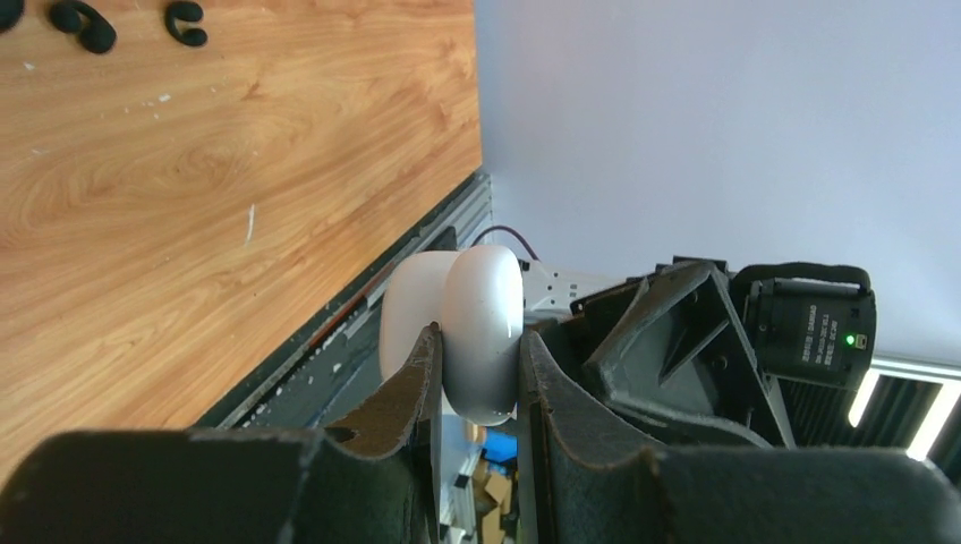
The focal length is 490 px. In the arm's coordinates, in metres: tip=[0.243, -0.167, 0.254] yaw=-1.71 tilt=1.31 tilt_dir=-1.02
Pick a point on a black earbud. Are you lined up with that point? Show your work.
Black earbud: at (94, 34)
Going straight down, the gripper lands at: (435, 327)
Error right in the picture: about 0.058 m, ignoring height (the point only appears left of the landing spot because of the viewpoint)
Error up in the picture: about 0.113 m
Picture right, in the arm's axes = (cos(yaw), sin(yaw)) = (cos(-1.71), sin(-1.71)) = (-0.139, -0.990)
Picture up, in the arm's axes = (-sin(yaw), cos(yaw)) = (0.990, -0.139)
Move = error right * picture right + error up * picture up = 0.058 * (-0.139, -0.990) + 0.113 * (0.990, -0.139) = (0.104, -0.073) m
New position = tip + move = (0.243, -0.167) + (0.104, -0.073) = (0.347, -0.240) m
Length of the move = sqrt(0.104^2 + (-0.073)^2) = 0.127 m
Lined up (within 0.02 m)? 0.127 >= 0.02, so no
